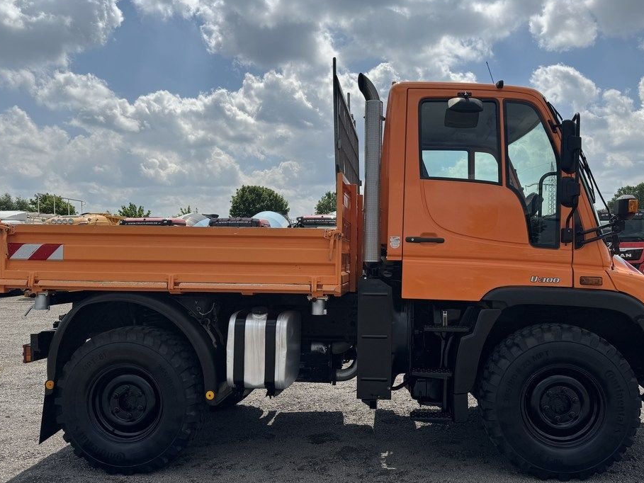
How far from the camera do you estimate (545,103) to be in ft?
14.0

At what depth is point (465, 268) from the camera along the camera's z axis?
4.18 meters

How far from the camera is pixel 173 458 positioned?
4.32 m

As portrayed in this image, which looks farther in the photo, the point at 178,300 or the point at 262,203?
the point at 262,203

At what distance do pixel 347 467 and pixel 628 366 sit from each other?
2.30 metres

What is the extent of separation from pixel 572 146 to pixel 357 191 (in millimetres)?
1967

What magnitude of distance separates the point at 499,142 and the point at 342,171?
49.2 inches

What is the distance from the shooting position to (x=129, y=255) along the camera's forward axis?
4.33 metres

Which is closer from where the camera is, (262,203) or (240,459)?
(240,459)

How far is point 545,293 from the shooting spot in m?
4.05

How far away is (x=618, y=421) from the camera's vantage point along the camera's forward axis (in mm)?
3915

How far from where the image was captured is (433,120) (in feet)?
14.2

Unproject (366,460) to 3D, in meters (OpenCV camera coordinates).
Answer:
(0.37, 1.81, 4.48)

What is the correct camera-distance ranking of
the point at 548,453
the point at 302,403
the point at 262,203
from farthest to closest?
the point at 262,203
the point at 302,403
the point at 548,453

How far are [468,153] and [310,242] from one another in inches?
55.8

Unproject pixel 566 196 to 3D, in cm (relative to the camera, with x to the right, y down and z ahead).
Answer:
(183, -34, 400)

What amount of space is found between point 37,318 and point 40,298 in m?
11.7

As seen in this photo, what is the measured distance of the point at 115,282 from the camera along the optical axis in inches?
171

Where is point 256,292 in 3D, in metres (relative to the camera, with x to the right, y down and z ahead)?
(-0.49, 0.39, 4.23)

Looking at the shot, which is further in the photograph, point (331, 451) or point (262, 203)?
point (262, 203)

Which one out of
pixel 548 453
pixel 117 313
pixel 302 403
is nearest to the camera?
pixel 548 453

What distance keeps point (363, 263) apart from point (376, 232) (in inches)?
22.5

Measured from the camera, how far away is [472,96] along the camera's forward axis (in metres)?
4.29
